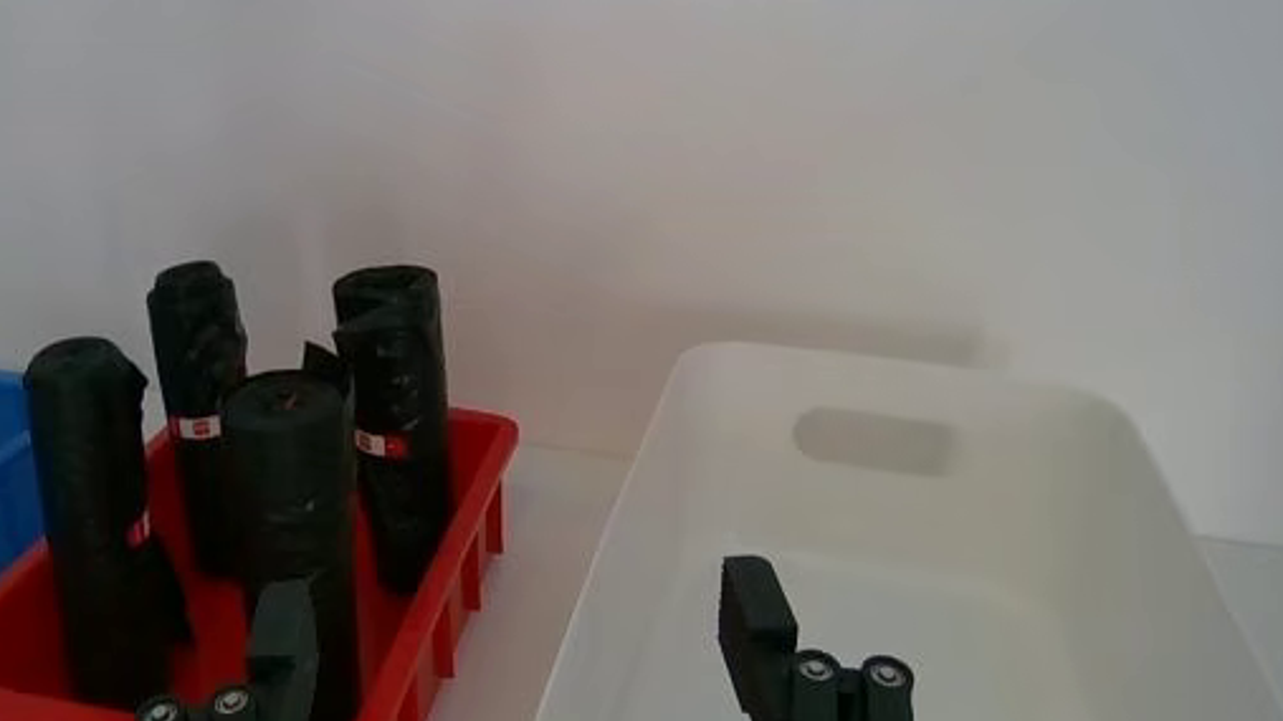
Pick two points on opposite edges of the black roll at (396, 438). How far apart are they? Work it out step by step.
Real span ≈ 16.0 cm
Endpoints: (383, 266), (409, 592)
Span in the image = √((409 − 383)² + (592 − 266)²) = 327 px
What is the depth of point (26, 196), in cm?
67.3
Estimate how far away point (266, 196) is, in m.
0.622
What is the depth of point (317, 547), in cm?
34.7
